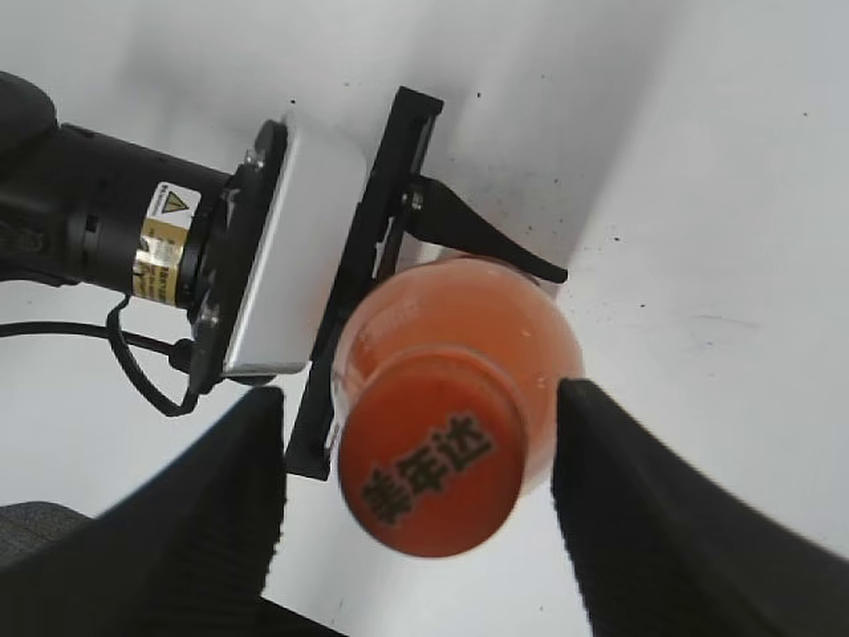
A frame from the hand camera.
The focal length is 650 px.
What's the fingertip-to-target distance if the target is the orange cap @ x=431, y=450? In inches, please. Round it. Just the number.
Answer:
1
Under 8.7 inches from my fingertips to the label @ x=157, y=255? True or false?
Answer:
True.
